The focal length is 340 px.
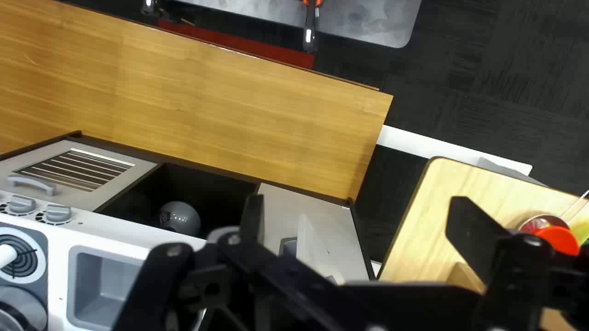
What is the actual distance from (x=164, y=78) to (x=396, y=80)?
33.35 inches

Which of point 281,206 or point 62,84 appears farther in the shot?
point 62,84

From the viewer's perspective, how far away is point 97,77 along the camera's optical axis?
1.013 metres

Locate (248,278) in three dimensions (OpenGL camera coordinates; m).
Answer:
(-0.013, -0.033, -0.099)

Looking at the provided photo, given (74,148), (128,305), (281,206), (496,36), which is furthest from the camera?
(496,36)

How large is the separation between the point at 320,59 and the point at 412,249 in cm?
84.3

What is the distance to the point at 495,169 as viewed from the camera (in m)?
1.252

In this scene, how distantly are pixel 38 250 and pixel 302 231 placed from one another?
1.676 feet

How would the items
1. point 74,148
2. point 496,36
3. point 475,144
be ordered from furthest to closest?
point 475,144 > point 496,36 > point 74,148

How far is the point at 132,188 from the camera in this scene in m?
0.839

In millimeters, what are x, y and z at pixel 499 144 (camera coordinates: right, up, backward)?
(835, 91, -1372)

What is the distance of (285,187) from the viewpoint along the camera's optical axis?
1.063 metres

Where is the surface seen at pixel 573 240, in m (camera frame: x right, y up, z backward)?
(0.556, -0.147, -0.675)

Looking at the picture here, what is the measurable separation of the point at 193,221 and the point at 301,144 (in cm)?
40.8

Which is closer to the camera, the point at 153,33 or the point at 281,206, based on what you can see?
the point at 281,206

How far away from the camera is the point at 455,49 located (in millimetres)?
1272

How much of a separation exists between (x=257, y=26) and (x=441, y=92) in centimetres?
75.8

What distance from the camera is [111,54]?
993 mm

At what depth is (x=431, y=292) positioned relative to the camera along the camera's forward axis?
0.306 ft

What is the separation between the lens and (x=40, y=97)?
3.395 ft

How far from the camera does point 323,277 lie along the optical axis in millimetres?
88

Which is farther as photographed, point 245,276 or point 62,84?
point 62,84

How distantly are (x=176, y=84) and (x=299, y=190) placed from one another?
49.5 centimetres
